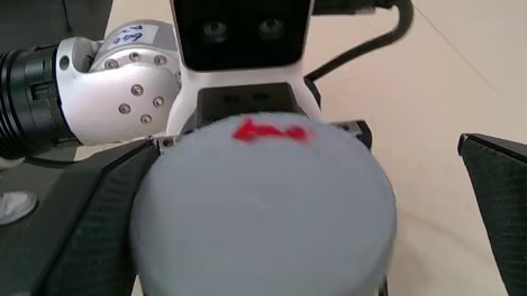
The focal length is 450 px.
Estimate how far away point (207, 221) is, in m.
0.074
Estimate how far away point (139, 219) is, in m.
0.078
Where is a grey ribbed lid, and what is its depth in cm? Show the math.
Pixel: (263, 236)
Edge pixels: (132, 228), (394, 228)
Apparent size = 394 - 132 = 262 px
Actual size ≈ 4.5 cm
Depth = focal length × actual size / apparent size = 450 × 4.5 / 262 = 7.7 cm
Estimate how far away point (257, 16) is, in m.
0.130
